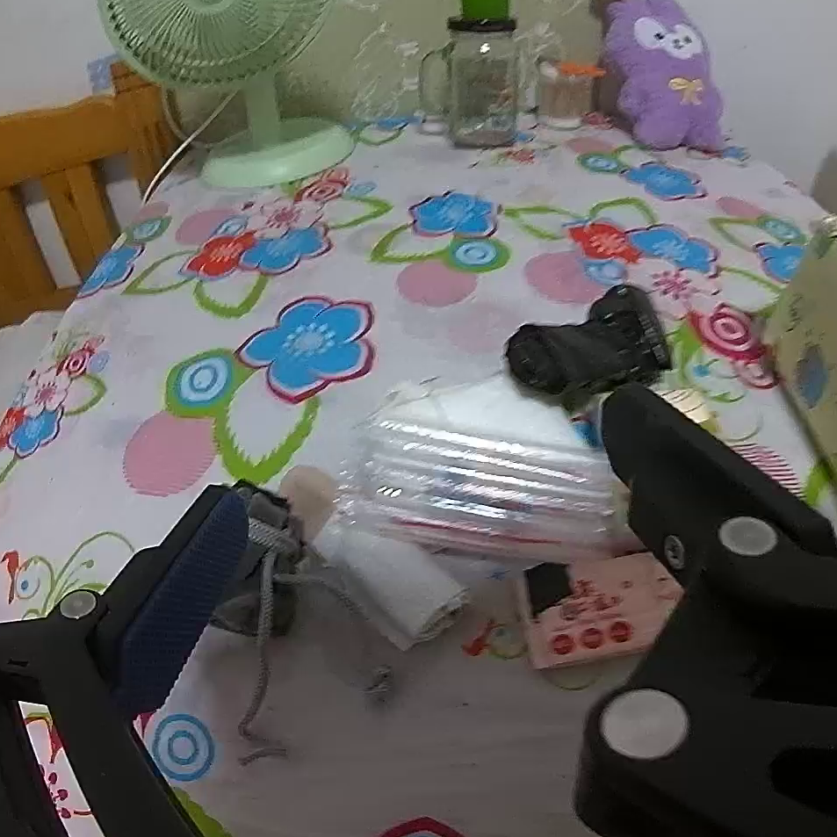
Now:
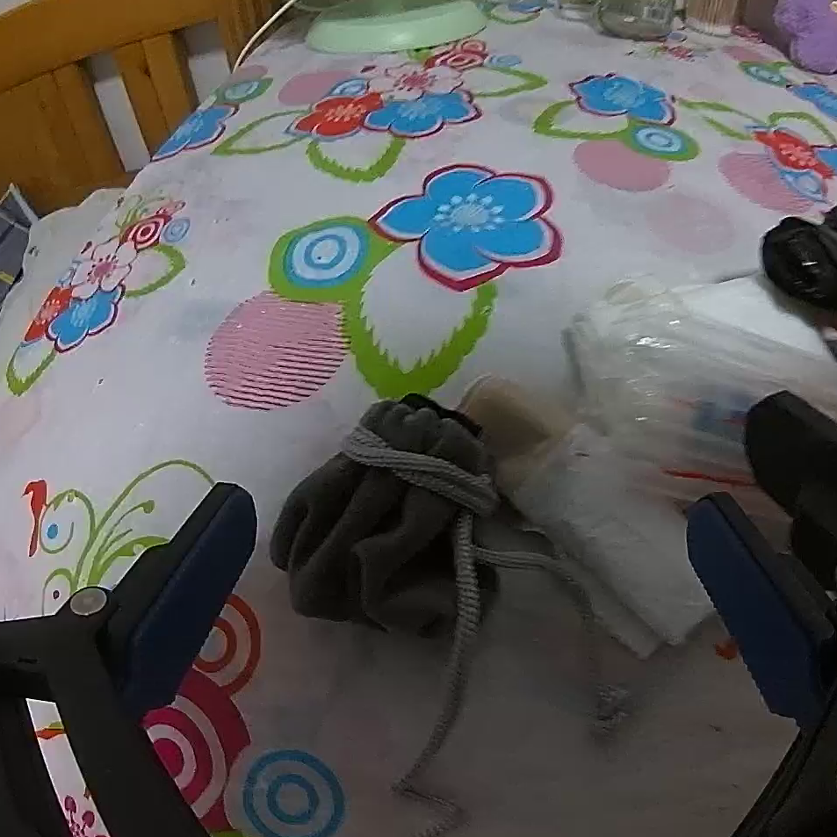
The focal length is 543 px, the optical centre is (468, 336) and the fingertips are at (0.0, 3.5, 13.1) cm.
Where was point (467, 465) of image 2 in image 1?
[271, 522]
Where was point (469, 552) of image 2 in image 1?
[270, 575]
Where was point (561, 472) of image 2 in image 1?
[340, 526]
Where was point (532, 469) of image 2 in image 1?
[322, 525]
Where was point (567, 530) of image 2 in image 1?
[345, 565]
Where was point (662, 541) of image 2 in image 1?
[406, 570]
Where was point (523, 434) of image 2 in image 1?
[316, 502]
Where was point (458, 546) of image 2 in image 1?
[264, 572]
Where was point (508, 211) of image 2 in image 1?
[337, 335]
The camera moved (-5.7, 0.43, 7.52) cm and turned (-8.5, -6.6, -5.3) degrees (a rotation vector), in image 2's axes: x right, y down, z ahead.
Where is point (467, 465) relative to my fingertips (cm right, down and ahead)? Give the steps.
In image 1: (271, 522)
Lens distortion: too large to triangulate
Depth ≈ 12.4 cm
Right of the camera = (x - centre x) × depth / focal length = (467 - 468) × 12.4 / 543 = 0.0 cm
Down from the camera = (y - centre y) × depth / focal length = (465 - 336) × 12.4 / 543 = 2.9 cm
Offset = (right, down, depth) - fingertips = (0.0, 2.9, 12.4) - (0.0, 3.5, 13.1) = (0.0, -0.6, -0.7) cm
Would closing now pinch that exact spot? yes
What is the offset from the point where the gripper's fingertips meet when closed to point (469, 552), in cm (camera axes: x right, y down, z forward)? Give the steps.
In image 1: (270, 575)
Lens distortion: too large to triangulate
Depth ≈ 11.5 cm
Right of the camera ≈ 0.0 cm
Down from the camera ≈ 4.8 cm
Offset = (right, down, depth) - fingertips = (0.0, 4.8, 11.5) - (0.0, 3.5, 13.1) = (0.0, 1.3, -1.6) cm
Would closing now pinch that exact spot? yes
